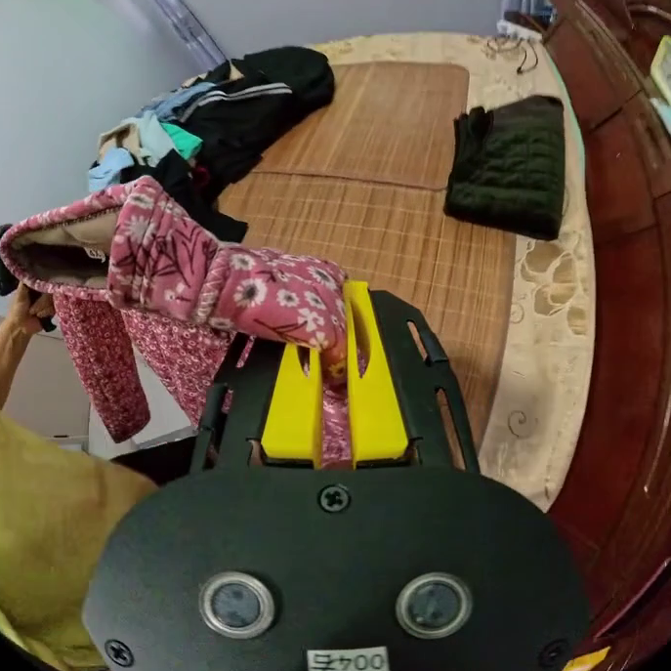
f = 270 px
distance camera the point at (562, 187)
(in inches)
18.5 inches
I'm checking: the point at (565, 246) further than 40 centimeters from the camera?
yep
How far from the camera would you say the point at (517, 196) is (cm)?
52.2 centimeters
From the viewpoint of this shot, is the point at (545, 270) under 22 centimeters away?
nope
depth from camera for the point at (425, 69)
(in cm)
74.7 centimeters
